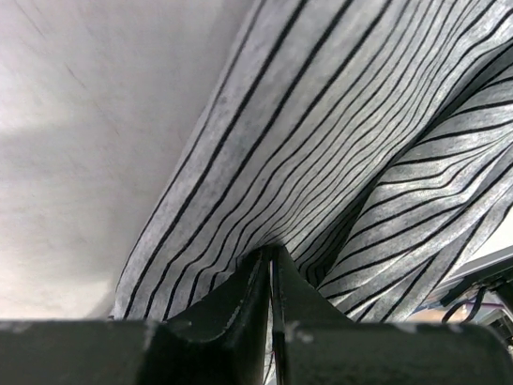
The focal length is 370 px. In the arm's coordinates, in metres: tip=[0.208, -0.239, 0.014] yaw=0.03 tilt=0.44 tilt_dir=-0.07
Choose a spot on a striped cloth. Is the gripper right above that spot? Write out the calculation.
Striped cloth: pixel (382, 115)
Going straight down, the gripper lands at: (269, 244)
Error right in the picture ~ 0.034 m
Error up in the picture ~ 0.061 m
Picture right, in the arm's axes = (cos(yaw), sin(yaw)) = (cos(0.03), sin(0.03)) = (1.000, 0.030)
Picture up, in the arm's axes = (-sin(yaw), cos(yaw)) = (-0.030, 1.000)
Move = error right * picture right + error up * picture up = 0.034 * (1.000, 0.030) + 0.061 * (-0.030, 1.000) = (0.032, 0.062) m
Target = tip + move = (0.208, -0.239) + (0.032, 0.062) = (0.240, -0.177) m
Distance to move = sqrt(0.032**2 + 0.062**2) = 0.070 m
Lined up (within 0.02 m)? 0.070 >= 0.02, so no
